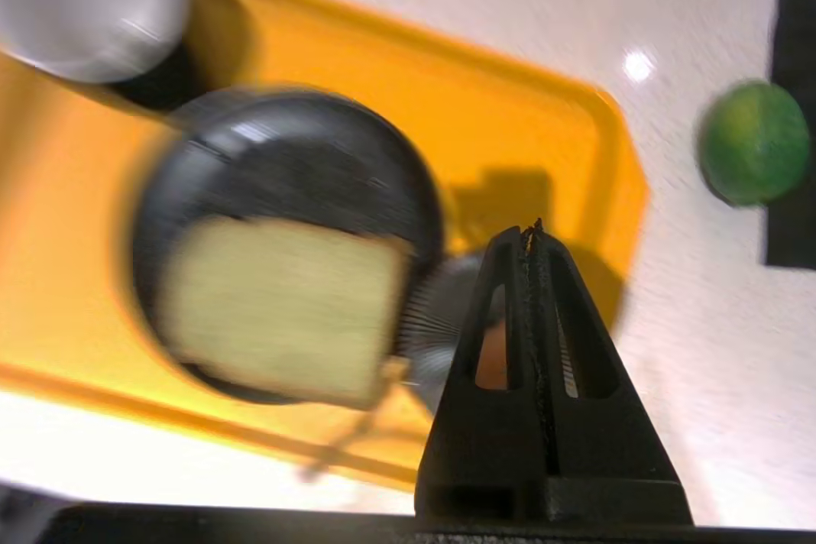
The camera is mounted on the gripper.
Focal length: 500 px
If the image centre were the origin and the x-axis pointed left, would the lime's x value be positive or negative?
Answer: negative
With x growing to the right, is centre_x minus the lime's x greater than zero?
Answer: no
